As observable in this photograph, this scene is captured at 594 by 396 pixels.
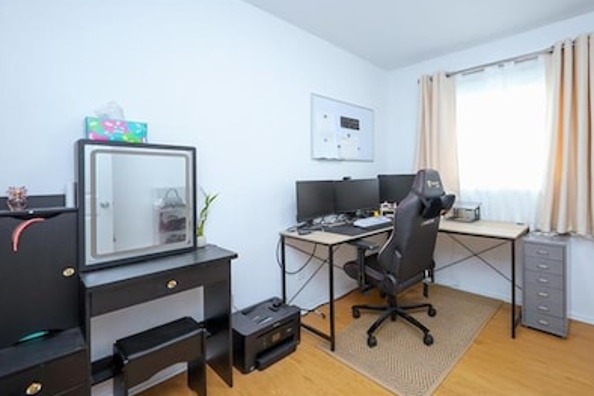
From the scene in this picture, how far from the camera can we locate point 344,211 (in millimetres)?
2739

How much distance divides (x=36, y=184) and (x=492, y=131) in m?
3.15

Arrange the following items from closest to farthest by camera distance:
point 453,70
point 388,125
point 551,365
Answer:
1. point 551,365
2. point 453,70
3. point 388,125

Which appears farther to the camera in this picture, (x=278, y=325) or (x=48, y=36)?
(x=278, y=325)

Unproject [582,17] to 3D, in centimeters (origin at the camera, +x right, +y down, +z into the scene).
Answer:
(229, -146, 175)

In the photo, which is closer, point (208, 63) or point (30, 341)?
point (30, 341)

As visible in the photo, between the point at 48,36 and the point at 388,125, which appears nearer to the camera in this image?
the point at 48,36

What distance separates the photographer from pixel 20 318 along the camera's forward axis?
1.62 m

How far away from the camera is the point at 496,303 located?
242 centimetres

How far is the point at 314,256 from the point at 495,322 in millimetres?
1642

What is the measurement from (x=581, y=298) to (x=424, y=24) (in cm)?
268

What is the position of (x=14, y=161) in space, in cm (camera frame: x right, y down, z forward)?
(-120, -18, 170)

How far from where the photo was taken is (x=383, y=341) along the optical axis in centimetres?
216

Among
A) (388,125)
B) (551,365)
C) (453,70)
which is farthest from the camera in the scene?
(388,125)

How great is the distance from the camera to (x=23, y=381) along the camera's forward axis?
4.81 feet

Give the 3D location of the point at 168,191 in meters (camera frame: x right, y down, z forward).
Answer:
(-0.69, -0.05, 2.00)

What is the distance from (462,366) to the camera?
1.75m

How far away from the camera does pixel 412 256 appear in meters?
1.96

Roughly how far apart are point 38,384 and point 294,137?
6.35 ft

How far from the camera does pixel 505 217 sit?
2370mm

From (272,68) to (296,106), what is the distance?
352mm

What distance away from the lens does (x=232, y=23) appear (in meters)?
2.22

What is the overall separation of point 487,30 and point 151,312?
3291mm
